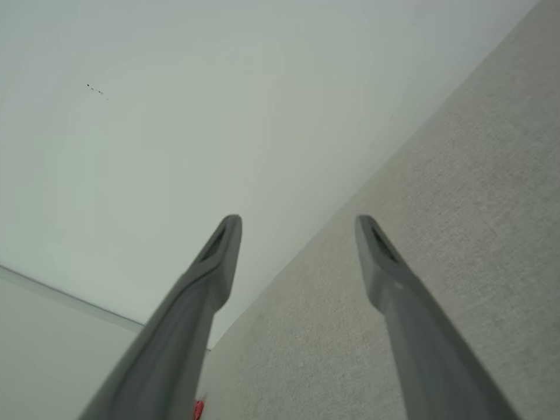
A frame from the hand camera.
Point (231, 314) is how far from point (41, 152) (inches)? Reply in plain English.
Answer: The vector from point (41, 152) to point (231, 314) has a length of 27.4 in.
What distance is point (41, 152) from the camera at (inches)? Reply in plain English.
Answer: The depth of point (41, 152) is 27.8 in.
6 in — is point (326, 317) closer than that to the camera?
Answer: no
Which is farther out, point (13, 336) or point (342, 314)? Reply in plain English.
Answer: Ranking point (13, 336) and point (342, 314) by depth, the farther comes out as point (13, 336).
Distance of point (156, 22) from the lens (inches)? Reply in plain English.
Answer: Measured from the camera, point (156, 22) is 20.4 in away.
